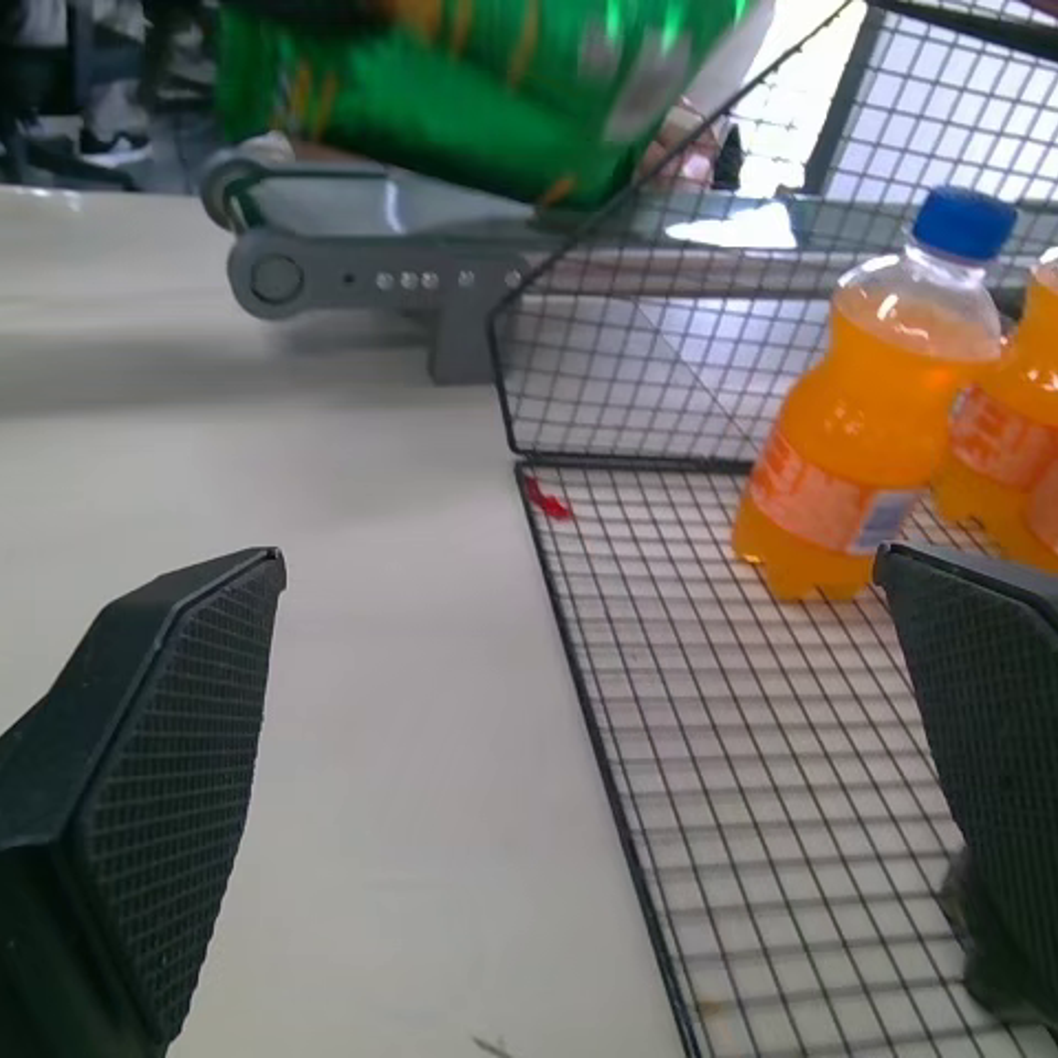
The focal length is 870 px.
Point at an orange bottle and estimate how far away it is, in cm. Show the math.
Pixel: (856, 446)
Opposite edges: (791, 597), (976, 195)
Apparent span = √((976 - 791)² + (597 - 195)²) = 443 px
Physical span ≈ 15.5 cm
Distance = focal length · physical span / apparent span = 870 · 15.5 / 443 = 30.4 cm
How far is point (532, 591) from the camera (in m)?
0.33
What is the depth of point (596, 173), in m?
0.46
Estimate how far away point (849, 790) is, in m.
0.28
